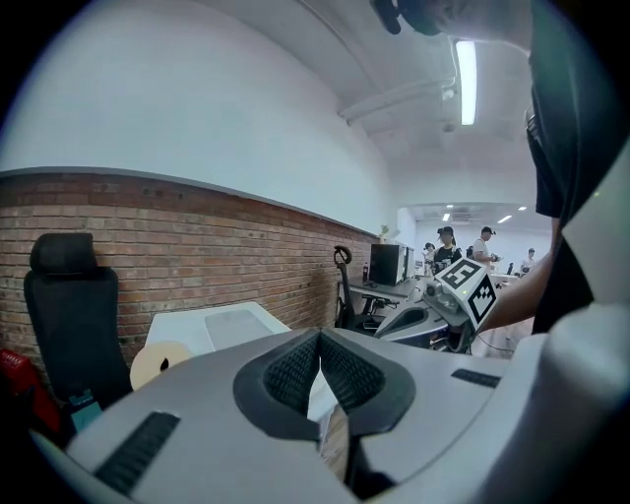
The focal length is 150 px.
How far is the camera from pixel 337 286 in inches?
70.75

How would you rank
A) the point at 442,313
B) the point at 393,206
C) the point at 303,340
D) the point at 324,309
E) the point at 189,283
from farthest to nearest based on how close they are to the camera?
1. the point at 393,206
2. the point at 324,309
3. the point at 189,283
4. the point at 442,313
5. the point at 303,340

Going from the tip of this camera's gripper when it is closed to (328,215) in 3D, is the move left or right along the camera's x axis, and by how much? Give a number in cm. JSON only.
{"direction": "right", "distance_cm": 9.8}

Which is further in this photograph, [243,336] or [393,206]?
[393,206]

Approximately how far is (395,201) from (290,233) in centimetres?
243.9

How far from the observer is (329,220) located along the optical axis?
4.956 feet

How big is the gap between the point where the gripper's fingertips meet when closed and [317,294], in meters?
1.461

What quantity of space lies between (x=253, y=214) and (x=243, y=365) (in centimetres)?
104.9

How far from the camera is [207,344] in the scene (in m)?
0.457

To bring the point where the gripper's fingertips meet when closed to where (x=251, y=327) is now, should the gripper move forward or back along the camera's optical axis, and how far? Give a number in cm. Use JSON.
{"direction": "forward", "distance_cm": 38.1}

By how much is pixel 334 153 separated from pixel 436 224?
230.56 inches

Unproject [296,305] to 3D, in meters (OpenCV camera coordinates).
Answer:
(-0.184, 0.476, 1.309)

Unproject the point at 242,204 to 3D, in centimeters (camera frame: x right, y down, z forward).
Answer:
(-49.3, -32.9, 90.2)

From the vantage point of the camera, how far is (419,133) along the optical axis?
1879mm

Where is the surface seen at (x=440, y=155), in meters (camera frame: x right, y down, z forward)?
(2.324, -1.862, 2.008)

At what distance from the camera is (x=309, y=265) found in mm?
1414

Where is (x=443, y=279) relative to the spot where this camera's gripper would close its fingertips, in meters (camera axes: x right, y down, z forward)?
(0.208, -0.010, 0.098)

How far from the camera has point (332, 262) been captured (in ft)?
5.545

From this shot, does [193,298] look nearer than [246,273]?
Yes

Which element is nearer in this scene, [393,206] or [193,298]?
[193,298]

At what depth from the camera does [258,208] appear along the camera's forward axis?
0.990 meters

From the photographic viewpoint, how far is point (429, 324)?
171 mm

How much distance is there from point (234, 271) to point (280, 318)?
562mm

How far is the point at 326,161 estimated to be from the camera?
4.285 ft

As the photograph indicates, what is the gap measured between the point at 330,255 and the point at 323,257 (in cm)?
12.2

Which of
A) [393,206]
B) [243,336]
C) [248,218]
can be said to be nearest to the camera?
[243,336]

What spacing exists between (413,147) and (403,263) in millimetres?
2440
